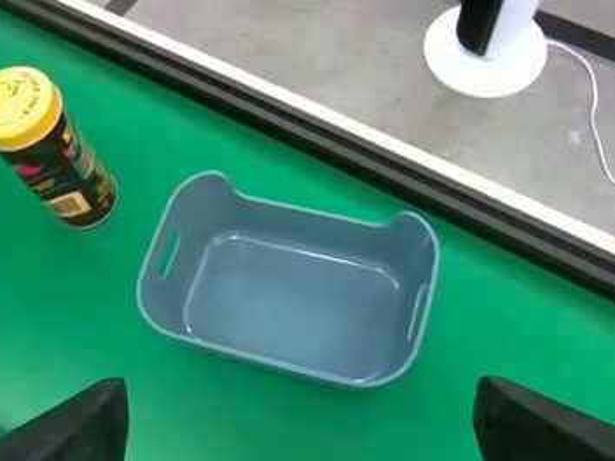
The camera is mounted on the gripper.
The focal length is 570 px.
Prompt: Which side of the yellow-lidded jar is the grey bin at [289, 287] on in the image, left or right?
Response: right

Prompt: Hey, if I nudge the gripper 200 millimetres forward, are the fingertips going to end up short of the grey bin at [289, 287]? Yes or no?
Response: yes

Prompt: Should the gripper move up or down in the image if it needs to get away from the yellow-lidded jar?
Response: down

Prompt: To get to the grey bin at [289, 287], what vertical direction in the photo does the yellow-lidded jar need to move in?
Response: down

